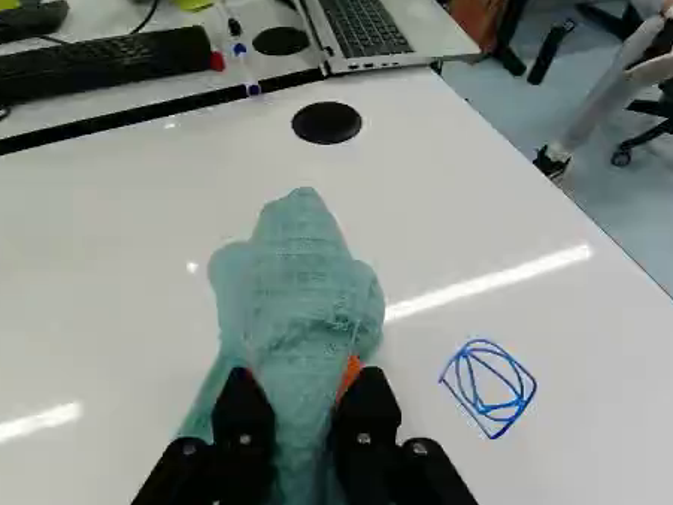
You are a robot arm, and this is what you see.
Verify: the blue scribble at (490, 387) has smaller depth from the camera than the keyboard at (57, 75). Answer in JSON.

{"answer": true}

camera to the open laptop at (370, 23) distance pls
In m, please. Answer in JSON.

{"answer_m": 0.623}

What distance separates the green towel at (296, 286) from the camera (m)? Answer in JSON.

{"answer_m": 0.144}

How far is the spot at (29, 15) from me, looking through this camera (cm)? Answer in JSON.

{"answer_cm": 62.5}

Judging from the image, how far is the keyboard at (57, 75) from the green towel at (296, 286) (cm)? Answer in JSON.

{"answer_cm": 56.3}

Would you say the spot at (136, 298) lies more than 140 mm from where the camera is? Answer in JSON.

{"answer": true}

